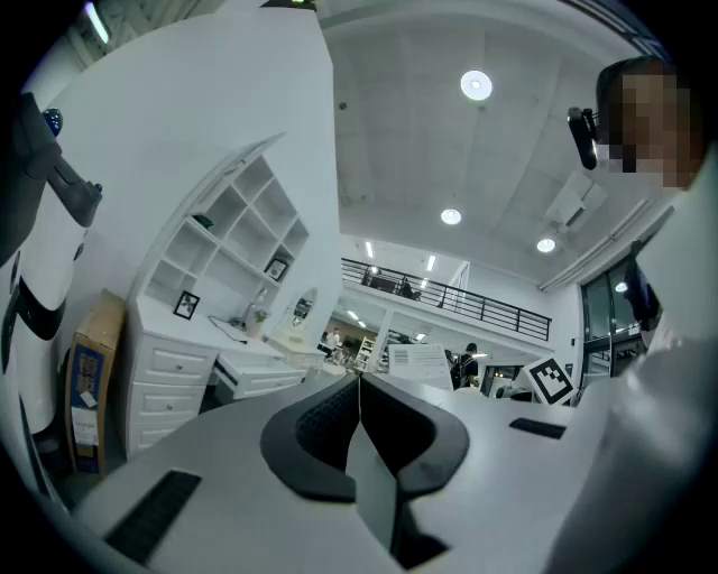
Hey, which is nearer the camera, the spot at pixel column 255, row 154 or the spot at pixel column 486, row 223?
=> The spot at pixel column 255, row 154.
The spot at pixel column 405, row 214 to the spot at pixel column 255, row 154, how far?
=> About 5.65 metres.
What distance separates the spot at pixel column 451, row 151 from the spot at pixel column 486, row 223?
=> About 2.49 metres.
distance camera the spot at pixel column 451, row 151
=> About 3.35 metres.
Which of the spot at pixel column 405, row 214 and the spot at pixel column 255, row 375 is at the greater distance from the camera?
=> The spot at pixel column 405, row 214.
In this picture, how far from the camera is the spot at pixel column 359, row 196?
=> About 5.45 metres.
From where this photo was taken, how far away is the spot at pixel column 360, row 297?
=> About 5.00 metres.
